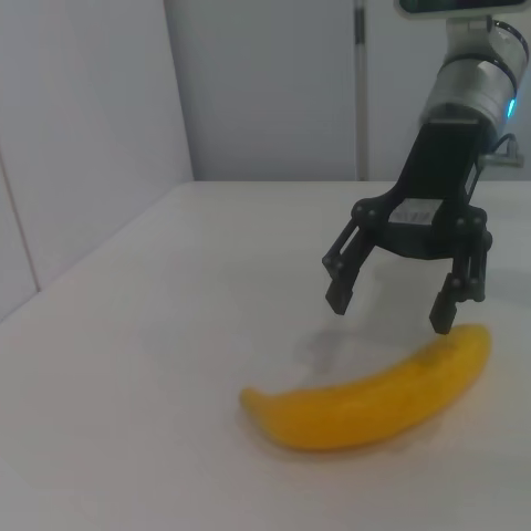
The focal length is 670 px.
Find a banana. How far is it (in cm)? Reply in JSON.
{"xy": [372, 399], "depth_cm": 40.4}
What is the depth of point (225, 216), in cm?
80.4
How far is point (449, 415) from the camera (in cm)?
43.3
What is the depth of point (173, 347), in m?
0.538
